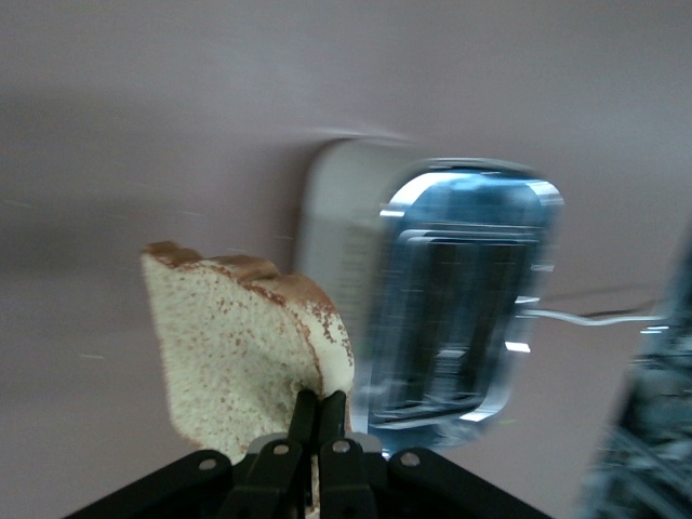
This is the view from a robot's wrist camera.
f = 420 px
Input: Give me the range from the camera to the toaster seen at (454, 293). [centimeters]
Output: 31.1
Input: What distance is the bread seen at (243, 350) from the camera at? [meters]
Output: 0.170
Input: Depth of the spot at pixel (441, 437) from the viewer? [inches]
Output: 14.0
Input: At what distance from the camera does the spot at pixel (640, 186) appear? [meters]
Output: 0.591
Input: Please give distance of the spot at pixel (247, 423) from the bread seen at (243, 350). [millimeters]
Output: 34
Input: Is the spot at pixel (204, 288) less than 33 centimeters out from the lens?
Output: yep
